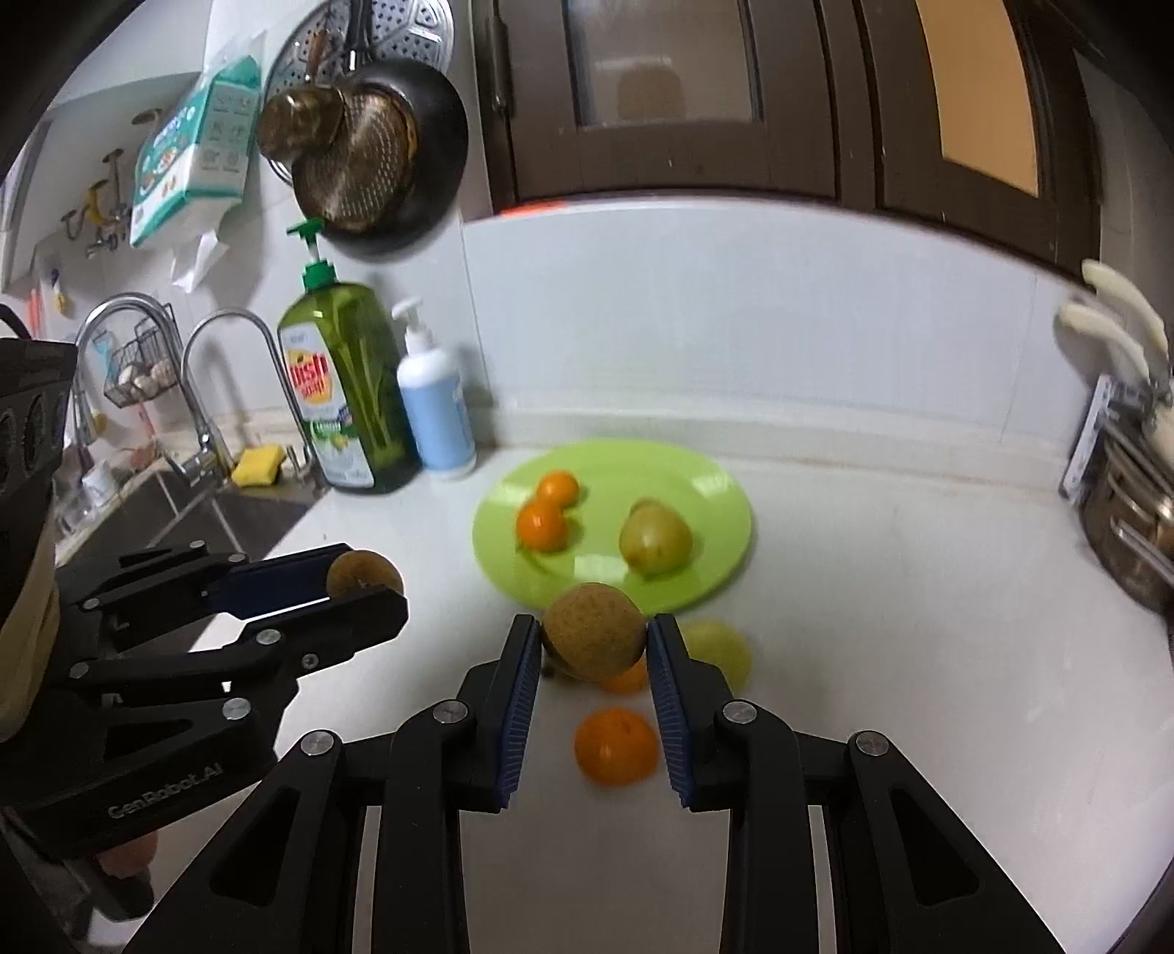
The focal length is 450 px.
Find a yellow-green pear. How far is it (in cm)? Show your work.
Pixel: (654, 541)
Edge pixels: (632, 507), (676, 573)
Size in pixels = √((676 - 632)² + (573 - 507)²) = 79 px
Real size ≈ 5.4 cm
Distance = focal length × real size / size in pixels = 450 × 5.4 / 79 = 30.8 cm
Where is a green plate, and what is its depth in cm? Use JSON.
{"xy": [690, 470], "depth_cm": 40.1}
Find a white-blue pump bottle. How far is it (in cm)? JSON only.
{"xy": [434, 404], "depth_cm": 39.9}
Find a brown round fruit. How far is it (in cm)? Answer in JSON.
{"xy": [364, 573], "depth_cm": 13.4}
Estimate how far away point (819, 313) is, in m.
0.350
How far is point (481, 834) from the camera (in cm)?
18.3
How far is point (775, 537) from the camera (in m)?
0.347
